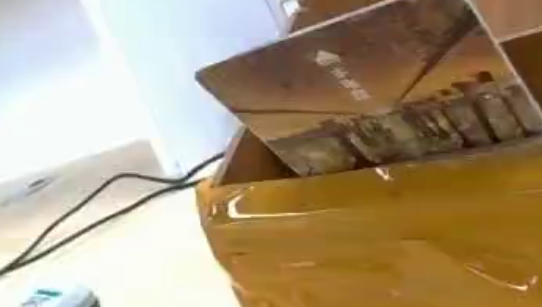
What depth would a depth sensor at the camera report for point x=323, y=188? It's roughly 14.1 centimeters from the lens.
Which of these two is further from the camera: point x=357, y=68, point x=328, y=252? The farther one is point x=328, y=252.
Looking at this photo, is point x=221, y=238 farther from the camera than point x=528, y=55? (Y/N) Y
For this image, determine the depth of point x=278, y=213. Roughly 14.6 centimeters from the viewpoint.
